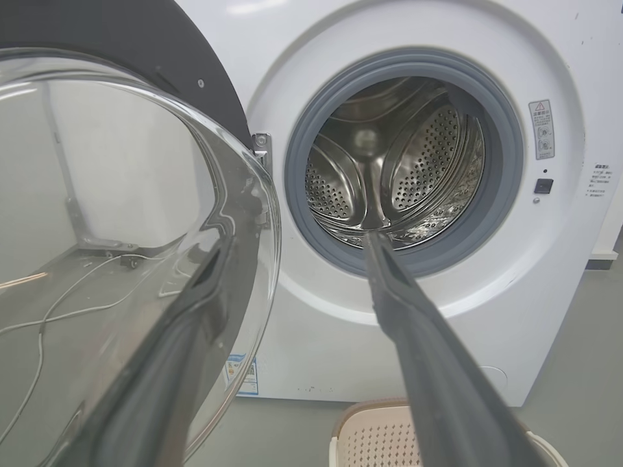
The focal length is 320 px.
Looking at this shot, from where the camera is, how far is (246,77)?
404mm

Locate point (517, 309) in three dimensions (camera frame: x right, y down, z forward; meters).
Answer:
(0.346, 0.127, 0.535)

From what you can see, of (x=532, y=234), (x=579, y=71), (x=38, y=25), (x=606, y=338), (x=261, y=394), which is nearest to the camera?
(x=38, y=25)

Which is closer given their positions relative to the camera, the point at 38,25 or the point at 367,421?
the point at 38,25

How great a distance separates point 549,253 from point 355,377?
397 millimetres

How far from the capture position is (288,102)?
434 mm

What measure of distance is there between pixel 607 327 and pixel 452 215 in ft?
2.503

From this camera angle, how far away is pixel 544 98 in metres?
0.412

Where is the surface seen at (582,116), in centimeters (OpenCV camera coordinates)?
(35.5, -15.4, 40.2)

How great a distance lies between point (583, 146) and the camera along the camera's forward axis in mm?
422

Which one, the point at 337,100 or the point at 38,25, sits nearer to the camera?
the point at 38,25

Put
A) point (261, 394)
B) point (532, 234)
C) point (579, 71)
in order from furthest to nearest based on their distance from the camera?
point (261, 394), point (532, 234), point (579, 71)

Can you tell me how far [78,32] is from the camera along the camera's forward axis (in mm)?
195

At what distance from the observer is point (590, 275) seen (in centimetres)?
112.2

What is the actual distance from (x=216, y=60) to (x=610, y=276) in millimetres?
1474

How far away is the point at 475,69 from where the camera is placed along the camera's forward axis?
0.402 m

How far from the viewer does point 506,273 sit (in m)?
0.522

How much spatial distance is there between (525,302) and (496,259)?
93 millimetres

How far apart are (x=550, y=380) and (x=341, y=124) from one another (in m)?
0.789

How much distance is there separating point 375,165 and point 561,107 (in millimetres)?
446

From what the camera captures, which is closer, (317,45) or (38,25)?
(38,25)

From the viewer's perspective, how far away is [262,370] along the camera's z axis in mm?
623

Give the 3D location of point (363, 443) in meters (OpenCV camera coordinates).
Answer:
(0.086, 0.348, 0.531)
